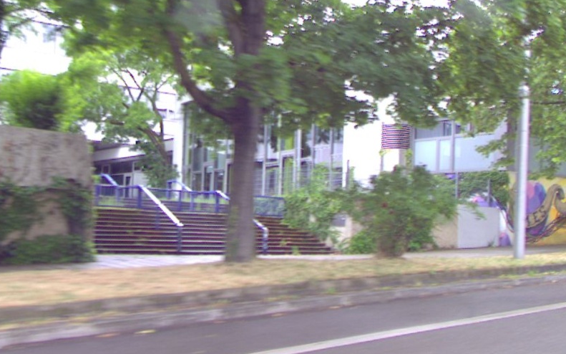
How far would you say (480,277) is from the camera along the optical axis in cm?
1518

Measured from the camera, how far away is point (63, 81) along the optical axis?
67.7ft

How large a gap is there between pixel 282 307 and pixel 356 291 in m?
1.92

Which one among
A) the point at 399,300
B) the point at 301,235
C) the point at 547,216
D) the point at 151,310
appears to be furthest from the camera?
the point at 547,216

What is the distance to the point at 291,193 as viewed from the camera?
29783mm

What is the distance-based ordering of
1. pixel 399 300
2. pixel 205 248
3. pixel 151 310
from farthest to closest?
pixel 205 248 > pixel 399 300 > pixel 151 310

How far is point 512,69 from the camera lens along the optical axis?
1534 cm

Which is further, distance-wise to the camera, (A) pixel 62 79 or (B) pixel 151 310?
(A) pixel 62 79

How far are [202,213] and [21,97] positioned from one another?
8872 mm

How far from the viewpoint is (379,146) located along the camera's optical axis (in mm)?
34313

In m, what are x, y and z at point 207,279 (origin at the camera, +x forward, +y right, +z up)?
(10.90, -1.18, -1.53)

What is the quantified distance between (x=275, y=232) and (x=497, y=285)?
44.3 feet

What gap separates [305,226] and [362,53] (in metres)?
14.0

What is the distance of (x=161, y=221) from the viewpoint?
2515 cm

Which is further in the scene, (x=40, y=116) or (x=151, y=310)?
(x=40, y=116)

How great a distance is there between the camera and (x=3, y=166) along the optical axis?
17.5 m

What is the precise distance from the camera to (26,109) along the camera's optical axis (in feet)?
67.3

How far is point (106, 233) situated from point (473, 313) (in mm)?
14565

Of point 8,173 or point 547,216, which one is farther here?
point 547,216

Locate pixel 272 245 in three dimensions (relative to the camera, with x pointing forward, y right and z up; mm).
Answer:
(25600, -444, -2355)

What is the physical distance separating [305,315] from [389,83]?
679 cm

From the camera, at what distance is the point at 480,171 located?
3232 cm

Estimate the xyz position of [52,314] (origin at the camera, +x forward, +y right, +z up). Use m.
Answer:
(8.20, -2.76, -1.59)
